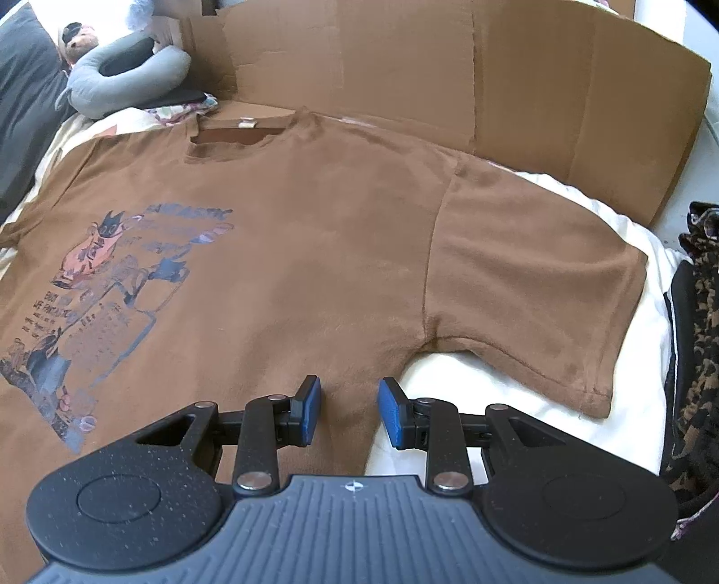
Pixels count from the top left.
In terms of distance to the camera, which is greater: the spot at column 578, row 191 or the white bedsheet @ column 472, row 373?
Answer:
spot at column 578, row 191
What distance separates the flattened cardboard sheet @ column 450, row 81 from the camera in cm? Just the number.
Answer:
29.9
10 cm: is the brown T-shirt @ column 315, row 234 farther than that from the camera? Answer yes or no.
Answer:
Yes.
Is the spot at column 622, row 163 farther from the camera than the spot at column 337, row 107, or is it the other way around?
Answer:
spot at column 337, row 107
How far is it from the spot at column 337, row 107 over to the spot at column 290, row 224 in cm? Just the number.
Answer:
29.6
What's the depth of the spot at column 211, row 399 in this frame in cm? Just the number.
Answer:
17.5
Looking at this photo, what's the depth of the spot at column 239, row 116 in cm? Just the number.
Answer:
51.1
